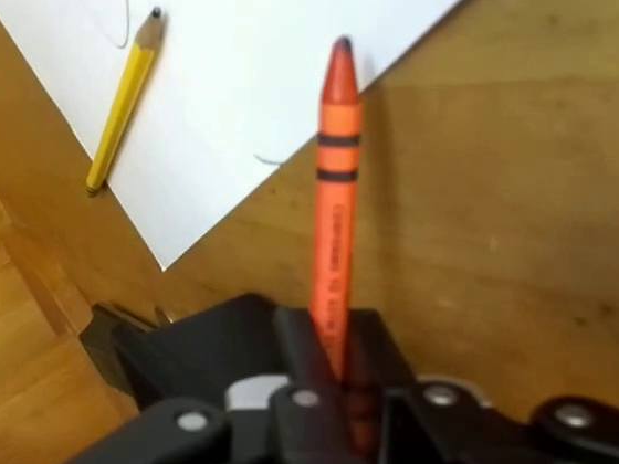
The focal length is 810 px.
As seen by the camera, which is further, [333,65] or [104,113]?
[104,113]

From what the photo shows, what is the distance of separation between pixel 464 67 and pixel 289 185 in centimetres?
8.3

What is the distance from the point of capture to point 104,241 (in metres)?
0.42

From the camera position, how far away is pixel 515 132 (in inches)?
5.62

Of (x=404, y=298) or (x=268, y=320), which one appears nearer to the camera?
(x=404, y=298)

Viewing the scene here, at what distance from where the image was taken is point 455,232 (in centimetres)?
17.1

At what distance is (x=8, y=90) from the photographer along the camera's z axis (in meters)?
0.42

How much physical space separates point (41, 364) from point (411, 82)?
19.57 inches

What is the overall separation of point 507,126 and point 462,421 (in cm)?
5.1

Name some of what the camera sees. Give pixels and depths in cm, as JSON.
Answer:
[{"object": "yellow pencil", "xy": [126, 113], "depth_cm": 27.9}, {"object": "paper", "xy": [238, 2], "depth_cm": 19.0}]

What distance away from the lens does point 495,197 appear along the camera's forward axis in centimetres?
15.6

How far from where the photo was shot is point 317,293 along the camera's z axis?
16.0 cm

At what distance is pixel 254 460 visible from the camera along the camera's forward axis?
0.392 feet

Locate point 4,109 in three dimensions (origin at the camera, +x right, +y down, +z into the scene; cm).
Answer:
(-17.8, -7.2, 45.6)

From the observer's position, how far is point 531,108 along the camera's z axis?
0.14m

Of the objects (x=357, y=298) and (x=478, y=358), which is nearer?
(x=478, y=358)

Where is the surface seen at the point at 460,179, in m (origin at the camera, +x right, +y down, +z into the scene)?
(0.028, -0.010, 0.161)

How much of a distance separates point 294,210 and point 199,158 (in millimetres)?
49
